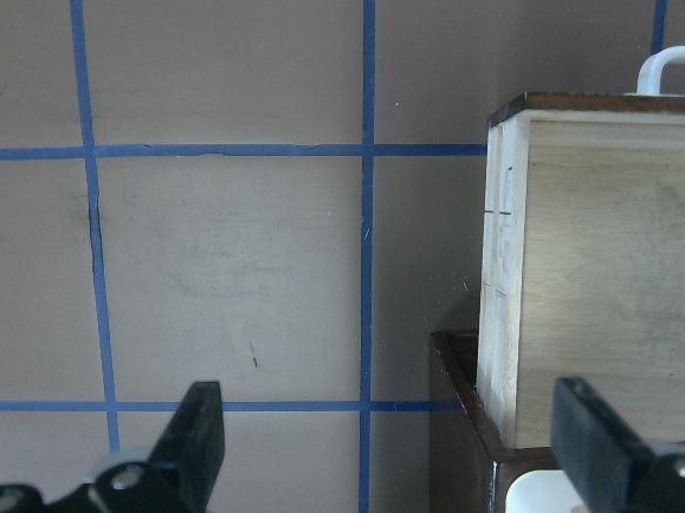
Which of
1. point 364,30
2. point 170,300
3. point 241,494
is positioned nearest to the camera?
point 364,30

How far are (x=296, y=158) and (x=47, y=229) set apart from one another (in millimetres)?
230

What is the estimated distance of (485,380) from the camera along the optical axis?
367mm

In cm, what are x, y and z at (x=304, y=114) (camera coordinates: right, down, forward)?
(-3.2, -12.1, 47.0)

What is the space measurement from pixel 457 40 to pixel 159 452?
16.95 inches

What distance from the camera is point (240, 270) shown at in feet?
1.63

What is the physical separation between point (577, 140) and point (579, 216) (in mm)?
52

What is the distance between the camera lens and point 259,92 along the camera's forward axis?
0.47 metres

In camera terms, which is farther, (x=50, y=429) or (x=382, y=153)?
(x=50, y=429)

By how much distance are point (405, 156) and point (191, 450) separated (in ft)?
1.28

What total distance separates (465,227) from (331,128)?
0.478 ft

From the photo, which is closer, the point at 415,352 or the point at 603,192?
the point at 603,192

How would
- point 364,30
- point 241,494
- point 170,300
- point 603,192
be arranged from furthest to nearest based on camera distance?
point 241,494, point 170,300, point 364,30, point 603,192

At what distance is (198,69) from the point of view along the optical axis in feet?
1.52

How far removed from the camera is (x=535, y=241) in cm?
37.2

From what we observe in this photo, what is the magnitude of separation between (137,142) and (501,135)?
0.31 m

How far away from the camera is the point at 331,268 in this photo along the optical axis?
1.630 feet

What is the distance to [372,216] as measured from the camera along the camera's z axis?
487 mm

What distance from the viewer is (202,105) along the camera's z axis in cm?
46.9

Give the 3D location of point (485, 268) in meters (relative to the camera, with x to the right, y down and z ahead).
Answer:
(0.096, 0.008, 0.372)

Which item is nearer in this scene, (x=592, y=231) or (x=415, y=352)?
(x=592, y=231)

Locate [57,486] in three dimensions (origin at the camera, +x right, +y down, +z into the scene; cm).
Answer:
(-27.7, 22.4, 54.1)

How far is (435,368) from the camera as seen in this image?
472 millimetres
